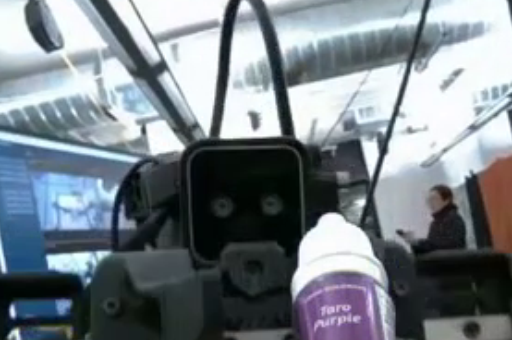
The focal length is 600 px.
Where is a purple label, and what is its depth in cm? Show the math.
Location: (341, 303)
Endpoints: (300, 332), (392, 323)
Size in the image = sqrt((392 - 300)^2 + (332 - 323)^2) = 92 px
Physical size: about 1.6 cm
Distance from the camera = focal length * physical size / size in the image = 600 * 1.6 / 92 = 10.4 cm
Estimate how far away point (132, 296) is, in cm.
17.9
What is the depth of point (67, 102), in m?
4.31
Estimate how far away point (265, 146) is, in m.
0.23
